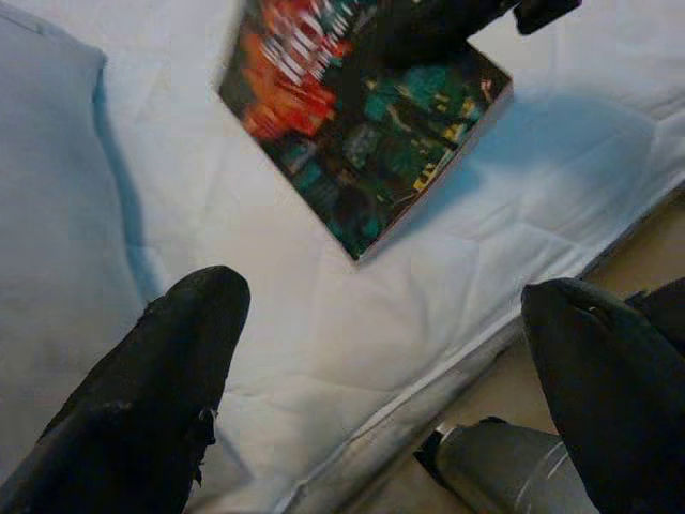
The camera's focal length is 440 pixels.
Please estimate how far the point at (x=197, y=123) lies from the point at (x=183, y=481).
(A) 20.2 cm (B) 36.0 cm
(B)
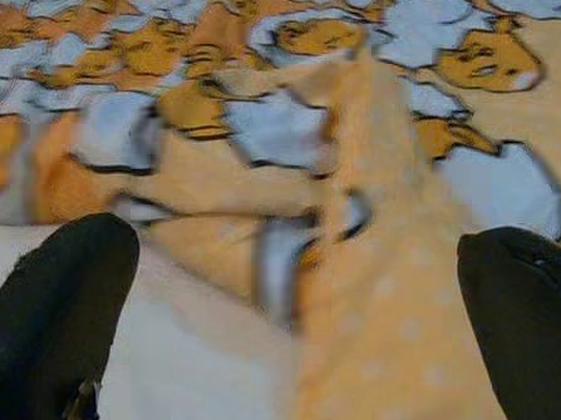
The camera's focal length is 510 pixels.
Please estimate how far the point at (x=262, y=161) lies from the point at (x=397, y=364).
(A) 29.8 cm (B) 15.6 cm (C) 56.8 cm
(B)
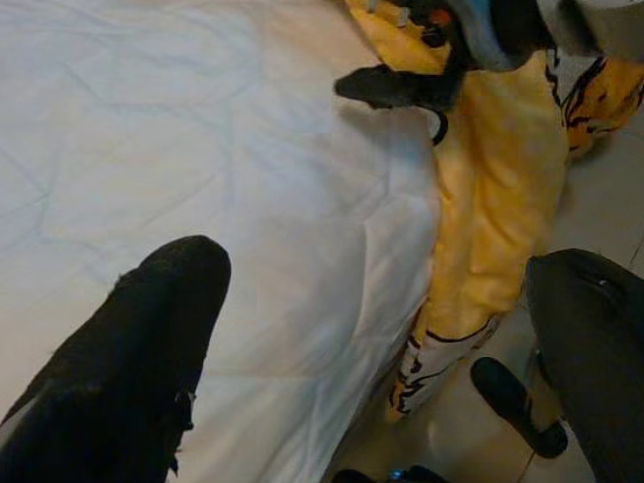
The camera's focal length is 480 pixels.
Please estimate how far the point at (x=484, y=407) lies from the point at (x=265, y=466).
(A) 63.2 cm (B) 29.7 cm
(A)
